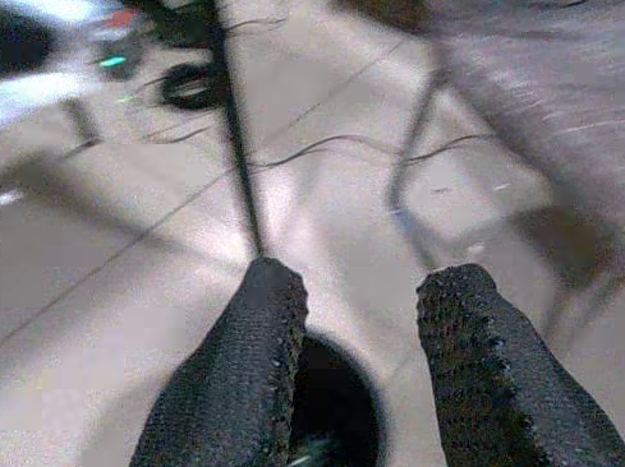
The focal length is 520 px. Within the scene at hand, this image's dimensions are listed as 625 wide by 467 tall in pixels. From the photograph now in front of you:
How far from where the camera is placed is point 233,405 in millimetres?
63

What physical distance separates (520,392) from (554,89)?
1.994 ft

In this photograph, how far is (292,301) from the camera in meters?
0.086

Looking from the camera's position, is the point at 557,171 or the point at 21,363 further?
the point at 21,363

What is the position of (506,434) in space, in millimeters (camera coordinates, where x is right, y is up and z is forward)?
(25, -25, 64)

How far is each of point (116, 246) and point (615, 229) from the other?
2.672 feet

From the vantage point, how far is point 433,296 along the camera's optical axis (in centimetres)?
9.9

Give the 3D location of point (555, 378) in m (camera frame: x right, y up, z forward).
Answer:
(0.032, -0.019, 0.066)

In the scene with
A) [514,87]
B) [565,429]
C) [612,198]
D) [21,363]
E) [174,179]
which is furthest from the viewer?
[174,179]

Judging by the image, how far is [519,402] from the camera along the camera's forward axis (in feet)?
0.205

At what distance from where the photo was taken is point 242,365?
0.221ft

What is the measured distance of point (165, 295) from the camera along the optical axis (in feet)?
2.946

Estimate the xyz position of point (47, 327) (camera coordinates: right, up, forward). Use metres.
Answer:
(-0.442, -0.158, 0.874)

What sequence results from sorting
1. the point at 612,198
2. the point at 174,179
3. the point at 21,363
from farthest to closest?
the point at 174,179 → the point at 21,363 → the point at 612,198

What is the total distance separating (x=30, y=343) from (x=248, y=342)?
3.034 ft

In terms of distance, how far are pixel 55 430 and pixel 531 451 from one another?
853mm

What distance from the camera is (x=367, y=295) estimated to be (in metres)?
0.883

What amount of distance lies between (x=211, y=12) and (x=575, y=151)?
0.394 m

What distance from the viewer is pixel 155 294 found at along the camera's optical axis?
90.1 centimetres

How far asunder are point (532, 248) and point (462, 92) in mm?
407

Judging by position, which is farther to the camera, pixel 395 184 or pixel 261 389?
pixel 395 184

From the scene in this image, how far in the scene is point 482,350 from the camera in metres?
0.073

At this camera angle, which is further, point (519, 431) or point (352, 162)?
point (352, 162)
